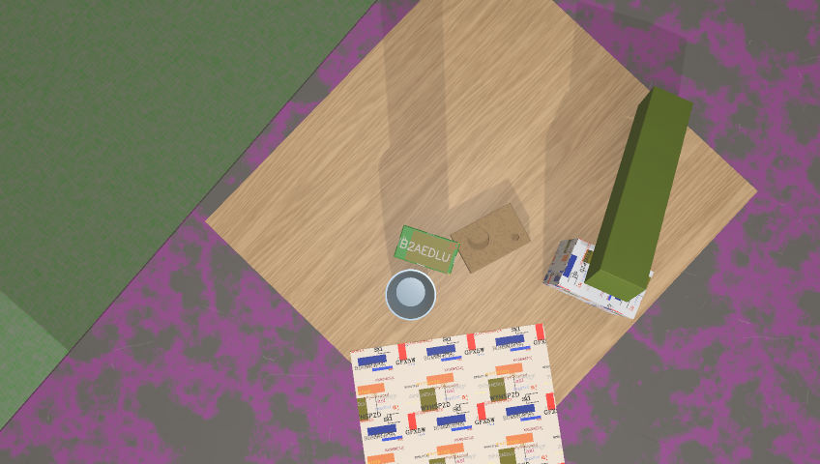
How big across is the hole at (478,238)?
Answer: Approximately 24 mm
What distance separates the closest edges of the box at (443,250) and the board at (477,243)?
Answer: Approximately 6 mm
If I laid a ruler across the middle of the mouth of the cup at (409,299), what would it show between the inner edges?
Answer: Approximately 47 mm
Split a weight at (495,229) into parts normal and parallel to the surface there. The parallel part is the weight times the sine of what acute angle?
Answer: Approximately 0°
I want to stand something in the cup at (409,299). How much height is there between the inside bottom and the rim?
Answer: Approximately 60 mm
